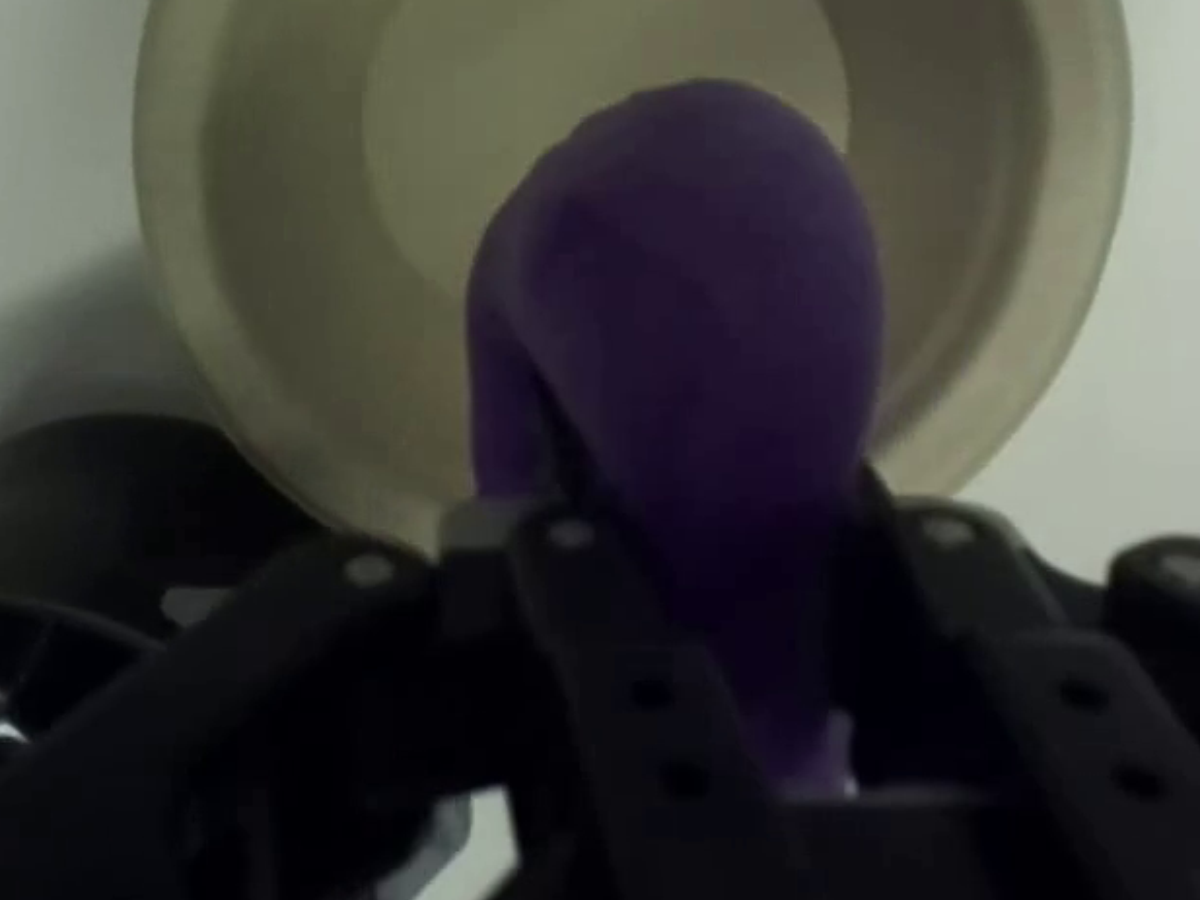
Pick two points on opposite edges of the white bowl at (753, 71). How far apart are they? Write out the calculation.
True size: about 15.2 cm
Endpoints: (136, 136), (1122, 33)
Apparent size = sqrt((1122 - 136)^2 + (136 - 33)^2) = 991 px
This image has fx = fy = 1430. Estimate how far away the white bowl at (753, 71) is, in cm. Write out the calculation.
Depth = focal length * true size / apparent size = 1430 * 15.2 / 991 = 21.9 cm
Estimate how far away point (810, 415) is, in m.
0.142
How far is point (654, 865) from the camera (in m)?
0.080
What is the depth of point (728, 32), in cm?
25.2
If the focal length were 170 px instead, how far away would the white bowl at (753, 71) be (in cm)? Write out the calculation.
Depth = focal length * true size / apparent size = 170 * 15.2 / 991 = 2.6 cm
